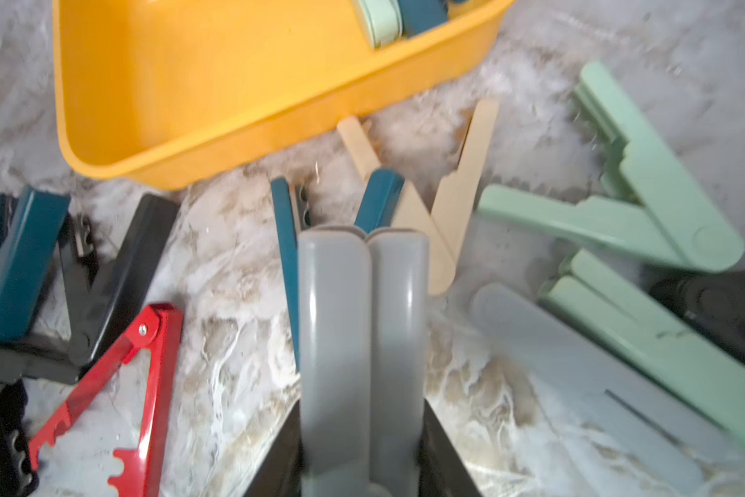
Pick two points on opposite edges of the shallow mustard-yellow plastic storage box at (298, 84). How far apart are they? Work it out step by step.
True size ≈ 29.5 cm
Edge pixels: (55, 84), (436, 84)
Size in pixels = 436 - 55 = 381 px
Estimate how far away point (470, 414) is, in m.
0.203
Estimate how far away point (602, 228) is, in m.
0.186
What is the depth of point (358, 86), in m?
0.201
